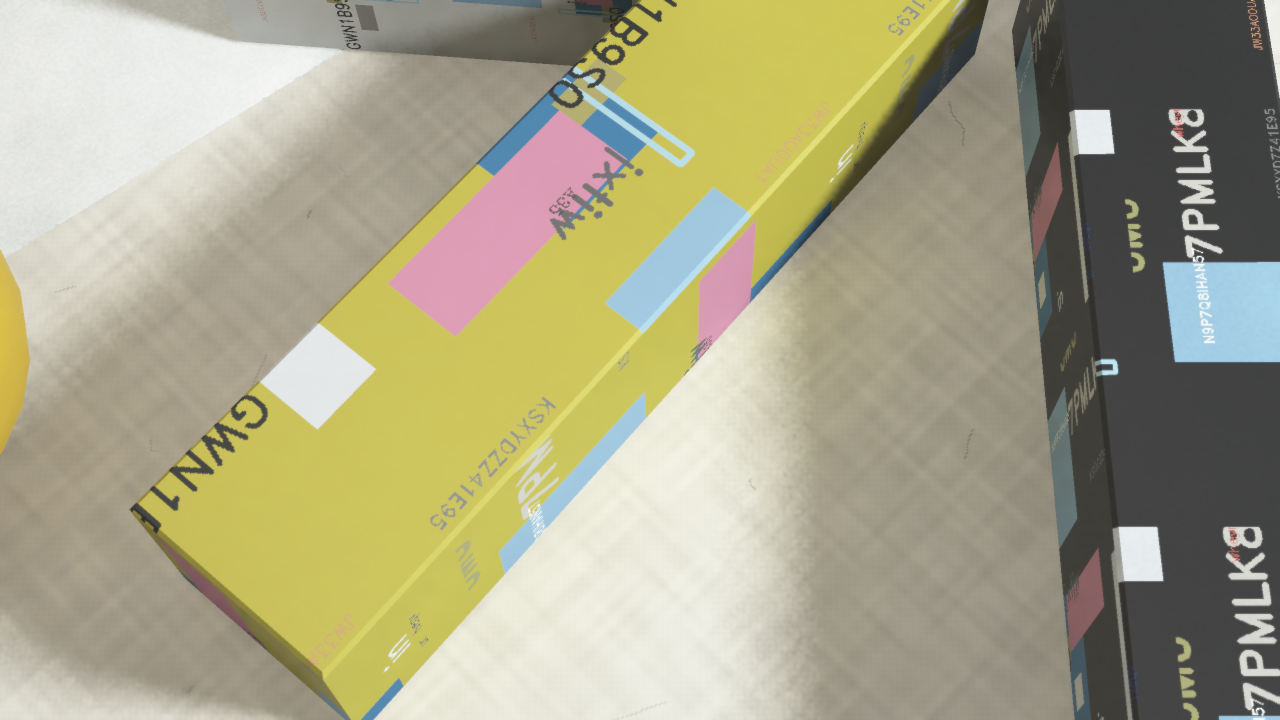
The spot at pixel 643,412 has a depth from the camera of thirty-five centimetres.
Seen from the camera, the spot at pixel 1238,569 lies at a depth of twenty-nine centimetres.
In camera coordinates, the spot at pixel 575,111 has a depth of thirty-three centimetres.
